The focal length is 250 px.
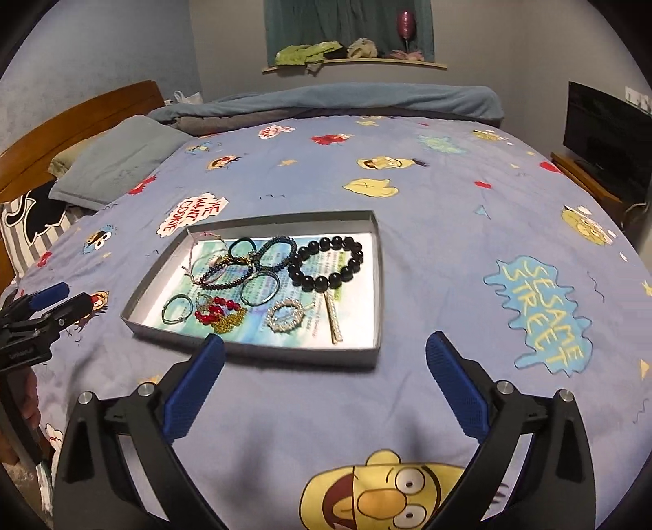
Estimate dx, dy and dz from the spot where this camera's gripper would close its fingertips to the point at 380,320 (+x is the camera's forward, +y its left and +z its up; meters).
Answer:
(0.057, -0.044, -0.004)

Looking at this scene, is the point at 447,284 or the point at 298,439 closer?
the point at 298,439

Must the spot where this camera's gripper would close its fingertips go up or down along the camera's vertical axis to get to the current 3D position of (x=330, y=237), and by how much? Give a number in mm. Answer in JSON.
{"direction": "up", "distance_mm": 76}

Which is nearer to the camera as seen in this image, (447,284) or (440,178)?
(447,284)

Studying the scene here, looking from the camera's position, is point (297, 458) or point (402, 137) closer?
point (297, 458)

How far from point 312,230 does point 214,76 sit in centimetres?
247.4

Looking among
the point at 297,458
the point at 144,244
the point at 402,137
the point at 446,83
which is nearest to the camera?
the point at 297,458

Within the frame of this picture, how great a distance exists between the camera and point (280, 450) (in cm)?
14.9

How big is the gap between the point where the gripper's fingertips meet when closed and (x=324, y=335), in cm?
9.6

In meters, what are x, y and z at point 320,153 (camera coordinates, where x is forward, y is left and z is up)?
(0.608, 0.005, 0.297)

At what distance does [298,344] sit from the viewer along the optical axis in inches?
8.62

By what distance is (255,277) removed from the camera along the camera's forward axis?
11.57 inches

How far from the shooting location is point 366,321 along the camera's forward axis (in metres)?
0.225

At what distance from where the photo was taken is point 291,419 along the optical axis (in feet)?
0.544

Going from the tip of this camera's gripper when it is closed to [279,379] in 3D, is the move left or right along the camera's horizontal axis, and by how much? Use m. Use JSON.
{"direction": "left", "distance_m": 0.037}

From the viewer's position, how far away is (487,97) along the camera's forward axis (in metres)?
0.750

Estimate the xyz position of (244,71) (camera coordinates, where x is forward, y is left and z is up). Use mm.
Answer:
(1698, 711, 1796)

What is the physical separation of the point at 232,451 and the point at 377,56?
2.657 meters

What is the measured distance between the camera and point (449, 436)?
0.134 m

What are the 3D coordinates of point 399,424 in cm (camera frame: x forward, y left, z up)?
(14.9, -5.5, -11.3)

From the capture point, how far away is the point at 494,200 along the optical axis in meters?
0.355

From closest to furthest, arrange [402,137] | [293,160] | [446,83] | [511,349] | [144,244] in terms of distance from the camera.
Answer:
[511,349] → [144,244] → [293,160] → [402,137] → [446,83]

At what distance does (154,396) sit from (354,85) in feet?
4.161

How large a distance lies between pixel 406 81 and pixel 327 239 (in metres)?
2.202

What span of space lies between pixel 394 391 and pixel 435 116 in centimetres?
112.7

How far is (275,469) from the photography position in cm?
13.8

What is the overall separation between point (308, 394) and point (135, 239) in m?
0.481
